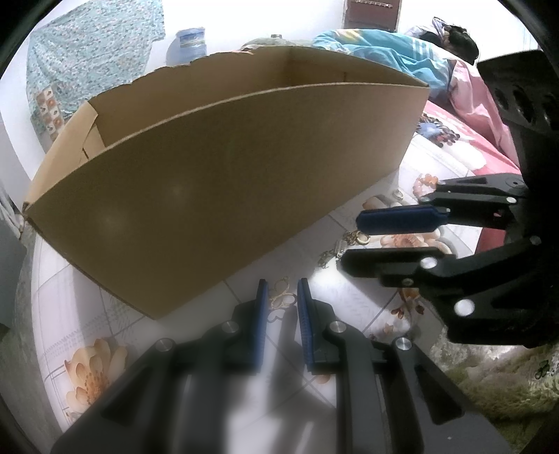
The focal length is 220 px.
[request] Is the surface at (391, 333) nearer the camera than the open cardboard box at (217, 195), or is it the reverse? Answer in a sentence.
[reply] The open cardboard box at (217, 195) is the nearer one.
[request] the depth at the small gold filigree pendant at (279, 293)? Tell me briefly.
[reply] 13.9 centimeters from the camera.
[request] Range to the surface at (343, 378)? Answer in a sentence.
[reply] That's 5.4 centimeters.
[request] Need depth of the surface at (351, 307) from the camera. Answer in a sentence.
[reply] The camera is 13.3 centimeters from the surface at (351, 307).
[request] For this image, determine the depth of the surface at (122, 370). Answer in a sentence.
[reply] I'd say 9.5 centimeters.
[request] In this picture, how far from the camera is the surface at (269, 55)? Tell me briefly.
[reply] 22.7 centimeters.
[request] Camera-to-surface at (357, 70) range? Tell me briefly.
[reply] Roughly 19.1 centimeters from the viewpoint.
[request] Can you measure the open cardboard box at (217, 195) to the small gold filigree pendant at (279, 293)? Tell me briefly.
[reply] Around 8.1 centimeters.
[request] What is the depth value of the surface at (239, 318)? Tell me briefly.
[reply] Roughly 8.9 centimeters.
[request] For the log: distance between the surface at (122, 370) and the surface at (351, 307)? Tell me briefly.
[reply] About 16.5 centimeters, straight-line.
